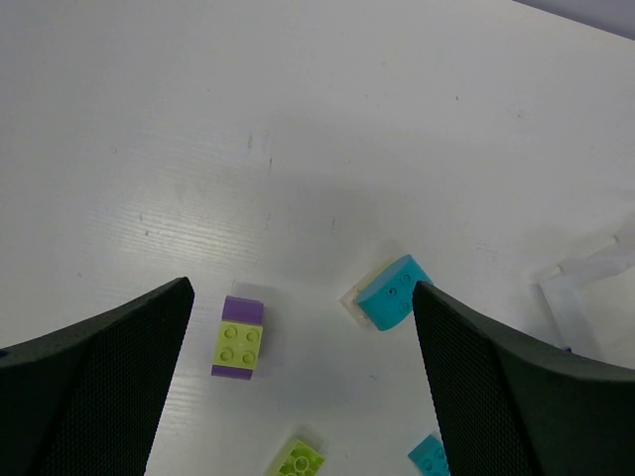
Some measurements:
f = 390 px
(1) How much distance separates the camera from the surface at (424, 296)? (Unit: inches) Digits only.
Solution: 5.4
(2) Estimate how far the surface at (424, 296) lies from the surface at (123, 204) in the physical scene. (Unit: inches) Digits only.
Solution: 12.1
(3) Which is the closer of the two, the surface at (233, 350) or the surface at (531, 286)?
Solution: surface at (233, 350)
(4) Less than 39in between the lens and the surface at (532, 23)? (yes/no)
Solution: yes
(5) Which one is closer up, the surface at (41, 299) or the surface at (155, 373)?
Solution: surface at (155, 373)
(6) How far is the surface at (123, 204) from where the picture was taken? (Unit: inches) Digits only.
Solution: 13.8
